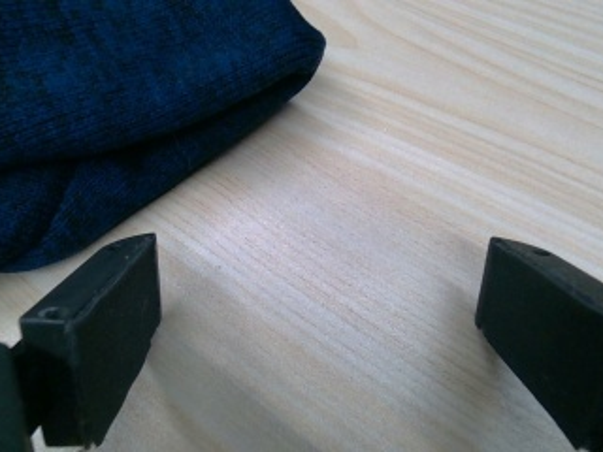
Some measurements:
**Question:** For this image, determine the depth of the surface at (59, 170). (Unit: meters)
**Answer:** 0.107 meters

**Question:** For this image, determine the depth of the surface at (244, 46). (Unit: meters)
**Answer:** 0.120 meters

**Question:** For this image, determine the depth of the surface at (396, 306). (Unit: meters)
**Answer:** 0.107 meters

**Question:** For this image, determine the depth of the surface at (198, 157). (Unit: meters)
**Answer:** 0.123 meters

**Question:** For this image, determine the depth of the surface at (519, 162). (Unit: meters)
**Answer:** 0.131 meters

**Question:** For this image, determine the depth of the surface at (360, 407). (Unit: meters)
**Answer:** 0.094 meters

